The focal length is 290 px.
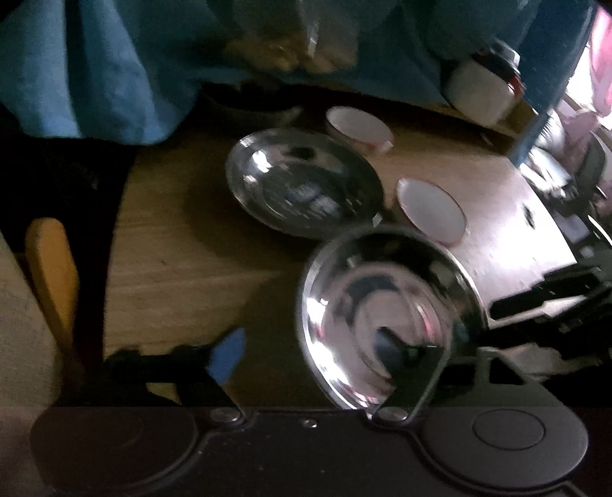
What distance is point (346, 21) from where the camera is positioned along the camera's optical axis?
9.36 inches

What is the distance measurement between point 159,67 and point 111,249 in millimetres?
194

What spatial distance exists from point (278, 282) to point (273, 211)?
0.070m

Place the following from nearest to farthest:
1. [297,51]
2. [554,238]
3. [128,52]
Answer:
[128,52] → [297,51] → [554,238]

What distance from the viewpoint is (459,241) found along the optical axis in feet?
0.835

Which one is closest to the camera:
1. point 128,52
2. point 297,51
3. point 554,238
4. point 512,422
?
point 512,422

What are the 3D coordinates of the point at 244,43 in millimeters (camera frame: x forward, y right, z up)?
(248, -75, 246)

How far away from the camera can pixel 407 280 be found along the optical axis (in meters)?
0.220

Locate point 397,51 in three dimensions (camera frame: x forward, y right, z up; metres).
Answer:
(0.334, 0.131, 0.318)

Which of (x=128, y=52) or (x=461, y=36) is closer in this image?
(x=128, y=52)

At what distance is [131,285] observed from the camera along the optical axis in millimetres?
190

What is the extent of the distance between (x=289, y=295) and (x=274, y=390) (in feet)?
0.241

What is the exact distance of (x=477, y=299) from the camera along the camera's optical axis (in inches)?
8.38

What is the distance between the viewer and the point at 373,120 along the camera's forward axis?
34.3 cm

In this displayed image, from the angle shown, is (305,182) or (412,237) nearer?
(412,237)

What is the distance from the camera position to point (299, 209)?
26.9cm

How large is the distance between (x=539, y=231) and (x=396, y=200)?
0.332 meters

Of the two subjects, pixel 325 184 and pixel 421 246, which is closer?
pixel 421 246

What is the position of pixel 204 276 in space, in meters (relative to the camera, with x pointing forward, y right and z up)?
(0.210, -0.082, -0.012)

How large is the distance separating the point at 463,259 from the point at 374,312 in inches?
6.13

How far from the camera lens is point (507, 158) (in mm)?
495

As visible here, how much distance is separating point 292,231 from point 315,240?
2.6 cm

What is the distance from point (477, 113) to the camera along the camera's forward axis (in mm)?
361
